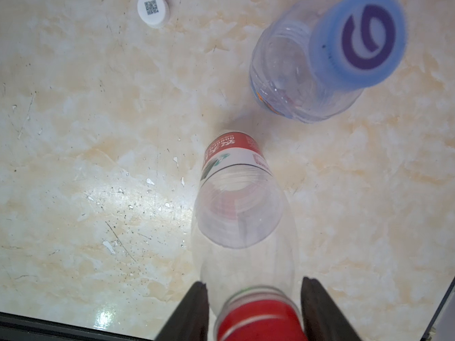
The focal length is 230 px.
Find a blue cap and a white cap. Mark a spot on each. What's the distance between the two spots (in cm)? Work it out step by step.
Blue cap: pixel (358, 39), depth ≈ 8.2 cm
White cap: pixel (152, 5), depth ≈ 23.4 cm
Difference across the image ≈ 17.9 cm
Depth difference = 23.4 − 8.2 = 15.2 cm
Distance = √(difference across the image² + depth difference²) = √(17.9² + 15.2²) = 23.5 cm
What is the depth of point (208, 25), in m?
0.250
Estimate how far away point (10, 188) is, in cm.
28.0
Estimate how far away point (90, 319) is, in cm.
33.0
